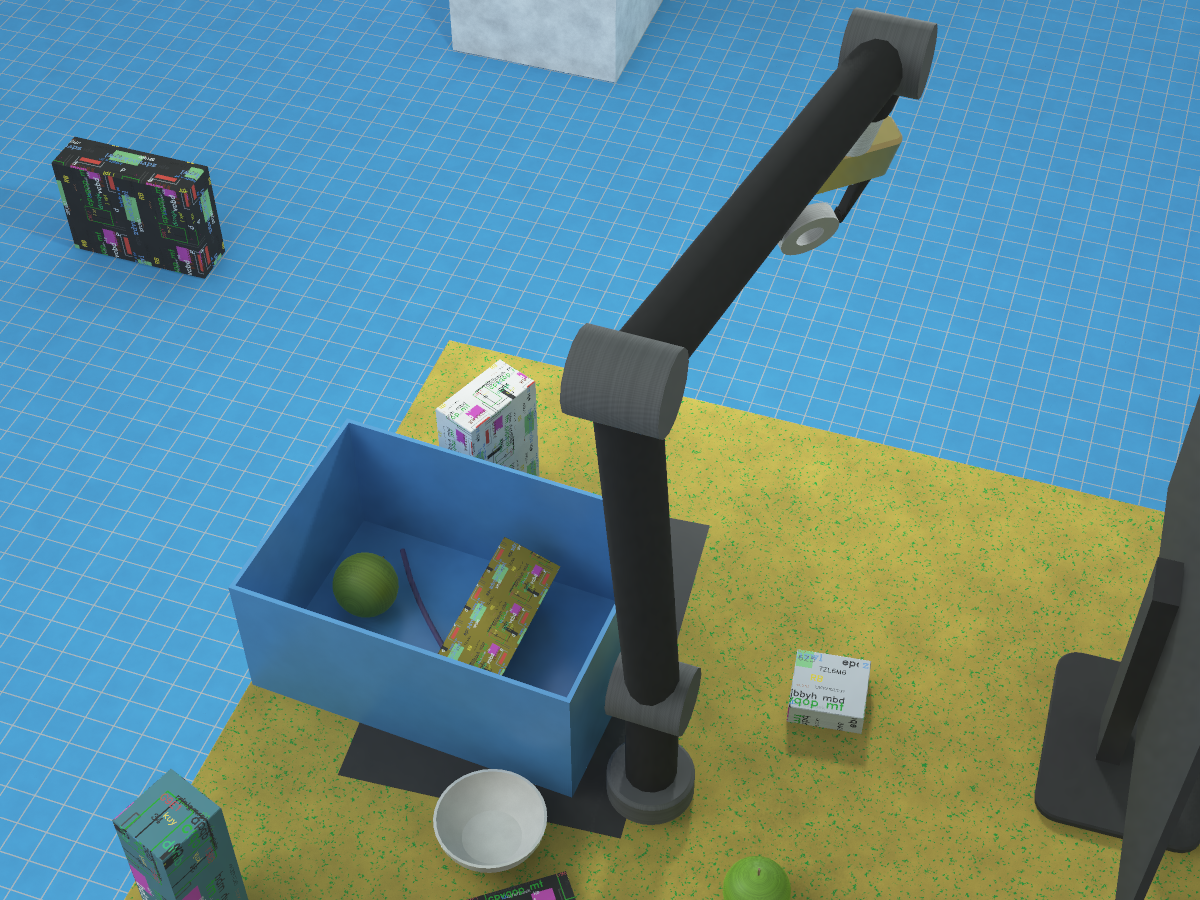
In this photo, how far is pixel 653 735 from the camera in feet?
5.764

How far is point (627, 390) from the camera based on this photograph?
1281 mm

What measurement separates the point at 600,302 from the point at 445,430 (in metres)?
1.563

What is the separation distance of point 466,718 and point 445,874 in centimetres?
15.7

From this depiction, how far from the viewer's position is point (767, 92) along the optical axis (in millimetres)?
4043

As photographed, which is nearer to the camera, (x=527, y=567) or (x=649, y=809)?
(x=649, y=809)

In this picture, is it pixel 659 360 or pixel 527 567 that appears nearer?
pixel 659 360

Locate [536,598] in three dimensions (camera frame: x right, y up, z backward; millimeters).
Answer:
(-69, -161, -1944)

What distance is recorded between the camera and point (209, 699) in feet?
9.591

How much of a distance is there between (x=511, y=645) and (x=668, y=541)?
459 millimetres

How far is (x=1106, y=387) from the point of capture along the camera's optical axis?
11.162 ft

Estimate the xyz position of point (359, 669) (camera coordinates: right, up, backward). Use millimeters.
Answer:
(-248, -227, -1856)

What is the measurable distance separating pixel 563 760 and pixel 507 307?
6.047 feet

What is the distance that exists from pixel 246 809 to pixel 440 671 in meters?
0.264

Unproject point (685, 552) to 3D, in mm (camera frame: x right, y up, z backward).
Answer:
(100, -119, -2093)

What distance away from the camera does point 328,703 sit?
76.03 inches

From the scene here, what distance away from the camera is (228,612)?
9.989 feet

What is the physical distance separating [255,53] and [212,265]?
2.468 feet

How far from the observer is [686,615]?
79.95 inches

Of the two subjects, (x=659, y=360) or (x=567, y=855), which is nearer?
(x=659, y=360)

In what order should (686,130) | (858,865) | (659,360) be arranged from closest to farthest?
(659,360) < (858,865) < (686,130)

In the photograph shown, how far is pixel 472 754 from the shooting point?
1.887 meters

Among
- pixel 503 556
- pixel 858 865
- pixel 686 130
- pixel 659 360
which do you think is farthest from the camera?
pixel 686 130
